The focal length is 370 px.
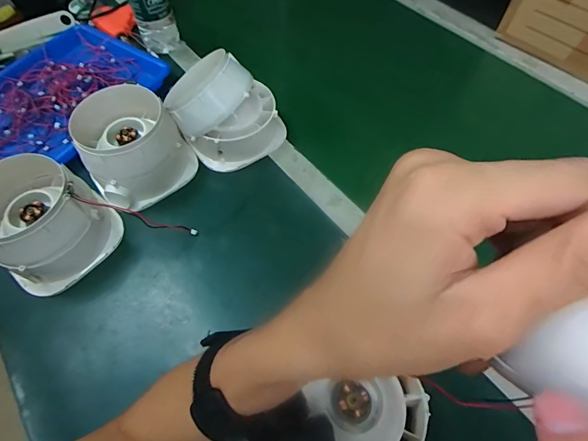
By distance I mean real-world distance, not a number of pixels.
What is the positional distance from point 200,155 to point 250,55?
40.3cm

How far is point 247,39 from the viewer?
2.666ft

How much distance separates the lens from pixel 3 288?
43.3 centimetres

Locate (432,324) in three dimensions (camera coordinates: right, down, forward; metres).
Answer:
(0.043, 0.033, 0.117)

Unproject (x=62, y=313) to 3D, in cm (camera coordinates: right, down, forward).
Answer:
(-27.1, 10.8, 42.0)

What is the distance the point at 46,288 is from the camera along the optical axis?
427 mm

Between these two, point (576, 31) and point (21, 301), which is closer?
point (21, 301)

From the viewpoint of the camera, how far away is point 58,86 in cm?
60.0

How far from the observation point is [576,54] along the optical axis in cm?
57.2

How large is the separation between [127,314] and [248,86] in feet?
1.058

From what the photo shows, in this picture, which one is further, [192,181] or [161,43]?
[161,43]

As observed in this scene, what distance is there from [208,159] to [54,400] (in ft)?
1.097

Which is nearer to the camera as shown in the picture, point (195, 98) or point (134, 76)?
point (195, 98)

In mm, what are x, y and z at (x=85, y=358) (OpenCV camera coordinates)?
(-229, 151, 395)

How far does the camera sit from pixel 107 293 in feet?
1.420

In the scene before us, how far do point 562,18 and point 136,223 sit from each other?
2.230 ft

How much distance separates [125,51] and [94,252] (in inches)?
14.90

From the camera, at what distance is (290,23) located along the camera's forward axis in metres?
0.972

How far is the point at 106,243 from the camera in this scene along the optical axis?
1.488ft

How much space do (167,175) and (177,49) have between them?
1.020ft

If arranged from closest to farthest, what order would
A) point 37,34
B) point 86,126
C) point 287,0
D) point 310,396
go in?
point 310,396
point 86,126
point 37,34
point 287,0

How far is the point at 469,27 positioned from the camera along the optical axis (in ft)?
2.199

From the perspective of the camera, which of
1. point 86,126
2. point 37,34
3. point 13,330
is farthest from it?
point 37,34
